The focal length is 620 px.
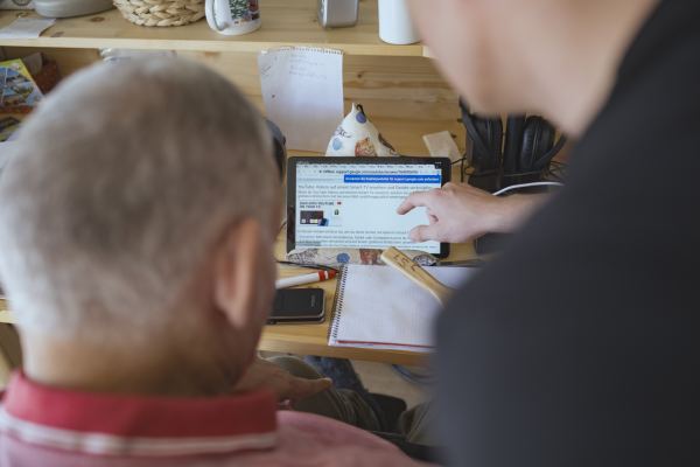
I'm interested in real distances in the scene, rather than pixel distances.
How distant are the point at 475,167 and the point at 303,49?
0.45 metres

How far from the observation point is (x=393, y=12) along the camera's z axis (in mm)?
1159

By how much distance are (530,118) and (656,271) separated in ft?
3.02

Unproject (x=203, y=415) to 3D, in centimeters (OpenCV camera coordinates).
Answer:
(-13, 16, 55)

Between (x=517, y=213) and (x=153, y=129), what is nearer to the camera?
(x=153, y=129)

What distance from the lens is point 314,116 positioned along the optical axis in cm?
143

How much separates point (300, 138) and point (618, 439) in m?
1.19

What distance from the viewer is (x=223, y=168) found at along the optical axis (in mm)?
512

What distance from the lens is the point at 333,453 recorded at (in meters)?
0.70

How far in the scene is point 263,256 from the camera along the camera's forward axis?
0.59 meters

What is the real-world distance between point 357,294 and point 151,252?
0.64 metres

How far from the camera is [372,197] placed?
121cm

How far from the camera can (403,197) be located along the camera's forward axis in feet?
3.95

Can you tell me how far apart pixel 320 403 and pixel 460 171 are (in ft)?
1.98

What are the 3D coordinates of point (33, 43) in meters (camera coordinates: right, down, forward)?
(-0.66, -0.40, 1.29)

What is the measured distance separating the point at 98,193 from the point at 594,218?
351 mm

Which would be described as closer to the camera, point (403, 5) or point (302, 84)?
point (403, 5)

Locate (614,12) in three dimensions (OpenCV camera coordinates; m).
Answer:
(0.20, -0.17, 0.46)

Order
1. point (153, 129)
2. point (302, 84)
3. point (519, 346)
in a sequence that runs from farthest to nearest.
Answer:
point (302, 84) > point (153, 129) > point (519, 346)

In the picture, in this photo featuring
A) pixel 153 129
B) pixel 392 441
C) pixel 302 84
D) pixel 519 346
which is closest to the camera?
pixel 519 346

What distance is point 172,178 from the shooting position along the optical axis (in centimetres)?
48

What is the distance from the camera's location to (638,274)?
0.36 metres

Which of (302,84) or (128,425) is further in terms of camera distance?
(302,84)
